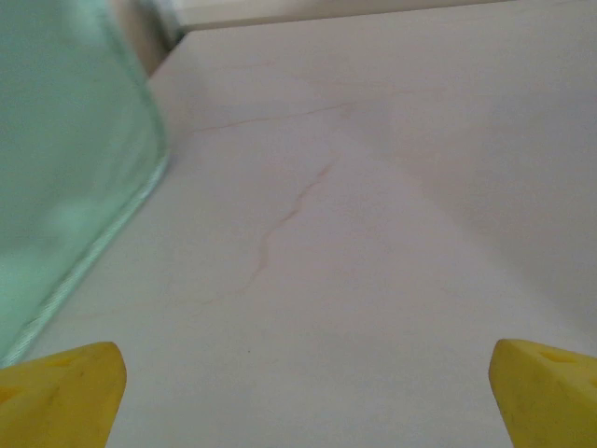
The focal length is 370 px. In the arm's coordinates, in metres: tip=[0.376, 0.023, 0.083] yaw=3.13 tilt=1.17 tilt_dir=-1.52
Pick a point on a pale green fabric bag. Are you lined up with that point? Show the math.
Pale green fabric bag: at (65, 178)
Spot straight below the gripper: (333, 427)
Gap right in the image ≈ -0.136 m
Gap up in the image ≈ 0.116 m
Image right, in the arm's axes = (cos(yaw), sin(yaw)) = (cos(3.13), sin(3.13)) = (-1.000, 0.012)
Image up, in the arm's axes = (-sin(yaw), cos(yaw)) = (-0.012, -1.000)
Move = gap right × image right + gap up × image up = -0.136 × (-1.000, 0.012) + 0.116 × (-0.012, -1.000) = (0.135, -0.118) m
New position = tip + move = (0.376, 0.023) + (0.135, -0.118) = (0.511, -0.095) m
Length of the move = √(0.135² + (-0.118)²) = 0.179 m
Lined up (within 0.02 m)? 0.179 ≥ 0.02, so no
